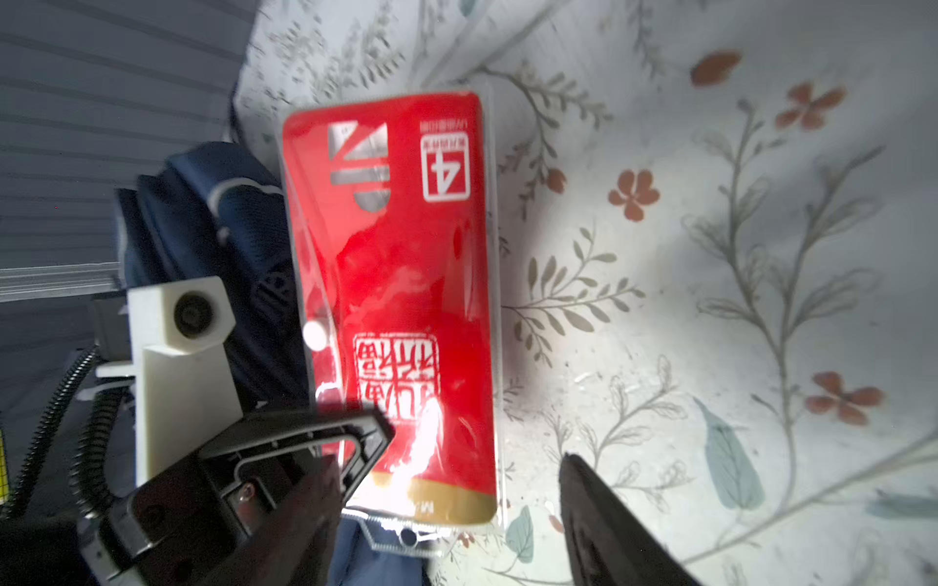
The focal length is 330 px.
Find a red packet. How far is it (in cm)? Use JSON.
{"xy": [382, 163], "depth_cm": 12.4}
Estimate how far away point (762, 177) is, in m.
0.097
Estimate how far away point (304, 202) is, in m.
0.134
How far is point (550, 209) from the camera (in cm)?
14.4
